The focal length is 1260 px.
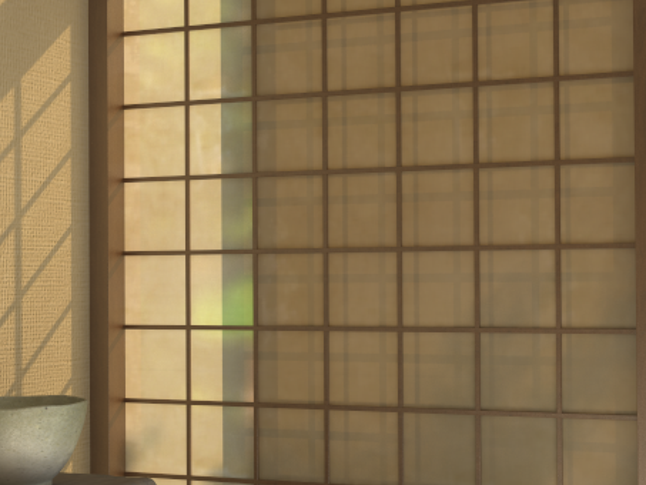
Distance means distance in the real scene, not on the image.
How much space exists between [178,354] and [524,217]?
128 centimetres

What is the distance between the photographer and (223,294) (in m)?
4.21

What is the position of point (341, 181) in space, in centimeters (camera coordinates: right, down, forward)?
(6, -19, 403)

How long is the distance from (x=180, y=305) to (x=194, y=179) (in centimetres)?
43

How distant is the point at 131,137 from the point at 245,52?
52 centimetres

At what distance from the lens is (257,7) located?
4.18 metres

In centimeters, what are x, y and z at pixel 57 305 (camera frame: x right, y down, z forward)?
(-86, 21, 418)

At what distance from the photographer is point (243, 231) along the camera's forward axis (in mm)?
4183

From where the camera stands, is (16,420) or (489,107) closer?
(16,420)

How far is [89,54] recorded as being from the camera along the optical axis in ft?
14.3

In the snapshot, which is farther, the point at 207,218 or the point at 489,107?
the point at 207,218

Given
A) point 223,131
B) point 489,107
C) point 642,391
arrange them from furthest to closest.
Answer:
point 223,131 > point 489,107 > point 642,391

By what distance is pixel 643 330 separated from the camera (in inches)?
138

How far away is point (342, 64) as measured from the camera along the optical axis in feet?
13.2

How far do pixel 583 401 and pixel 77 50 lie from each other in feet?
6.66

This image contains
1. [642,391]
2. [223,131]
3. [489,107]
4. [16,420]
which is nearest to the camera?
[16,420]

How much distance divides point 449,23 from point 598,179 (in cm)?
68

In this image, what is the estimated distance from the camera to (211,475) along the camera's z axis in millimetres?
4219

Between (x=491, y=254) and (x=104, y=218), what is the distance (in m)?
1.34

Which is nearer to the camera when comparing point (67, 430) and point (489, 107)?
point (67, 430)

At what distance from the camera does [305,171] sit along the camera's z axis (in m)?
4.08

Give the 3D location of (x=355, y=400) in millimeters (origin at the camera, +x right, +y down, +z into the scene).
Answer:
(105, 498, 3995)

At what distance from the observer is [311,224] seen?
160 inches
